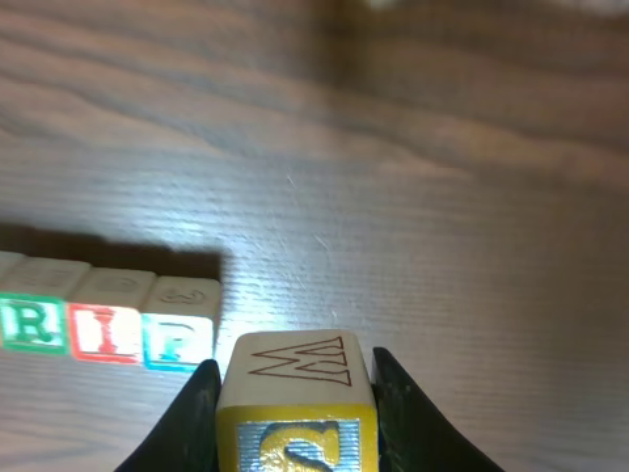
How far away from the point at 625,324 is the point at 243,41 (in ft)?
0.758

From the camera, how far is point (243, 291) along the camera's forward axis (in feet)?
0.667

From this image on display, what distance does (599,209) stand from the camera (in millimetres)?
199

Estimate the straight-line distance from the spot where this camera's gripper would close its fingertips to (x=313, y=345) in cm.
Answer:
1.2

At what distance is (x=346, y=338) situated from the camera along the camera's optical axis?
101 millimetres

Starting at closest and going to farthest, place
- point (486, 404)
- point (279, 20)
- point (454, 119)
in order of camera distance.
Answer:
point (279, 20)
point (454, 119)
point (486, 404)

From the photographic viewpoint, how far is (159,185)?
0.179 meters

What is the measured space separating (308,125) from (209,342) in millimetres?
100

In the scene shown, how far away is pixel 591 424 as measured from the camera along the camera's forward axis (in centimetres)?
25.7

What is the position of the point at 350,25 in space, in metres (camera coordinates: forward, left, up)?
(0.160, -0.013, 0.079)

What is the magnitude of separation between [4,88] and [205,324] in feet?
0.404

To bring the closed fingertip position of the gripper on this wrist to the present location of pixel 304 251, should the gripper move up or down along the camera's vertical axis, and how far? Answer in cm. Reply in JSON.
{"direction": "up", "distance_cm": 2.7}

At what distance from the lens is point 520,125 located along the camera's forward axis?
0.593 ft

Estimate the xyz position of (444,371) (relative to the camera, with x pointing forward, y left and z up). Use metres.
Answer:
(0.233, -0.069, -0.073)

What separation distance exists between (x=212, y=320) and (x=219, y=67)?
0.102 m

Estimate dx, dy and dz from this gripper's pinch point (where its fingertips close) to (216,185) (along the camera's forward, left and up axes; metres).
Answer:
(0.086, 0.035, 0.056)

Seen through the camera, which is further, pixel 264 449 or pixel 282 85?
pixel 282 85

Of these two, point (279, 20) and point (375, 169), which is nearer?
point (279, 20)

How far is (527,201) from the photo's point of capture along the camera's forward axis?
195 millimetres

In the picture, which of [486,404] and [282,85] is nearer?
[282,85]

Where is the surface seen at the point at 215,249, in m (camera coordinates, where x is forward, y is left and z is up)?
(0.193, 0.046, -0.006)

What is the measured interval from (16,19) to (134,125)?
55 millimetres

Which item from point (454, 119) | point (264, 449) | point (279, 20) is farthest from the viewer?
point (454, 119)

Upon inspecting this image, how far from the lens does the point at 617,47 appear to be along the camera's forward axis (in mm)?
171

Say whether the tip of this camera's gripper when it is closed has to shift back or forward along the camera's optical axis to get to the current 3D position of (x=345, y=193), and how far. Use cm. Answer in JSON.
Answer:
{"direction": "forward", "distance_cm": 9.2}

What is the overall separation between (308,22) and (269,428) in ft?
0.459

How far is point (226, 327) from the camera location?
0.693ft
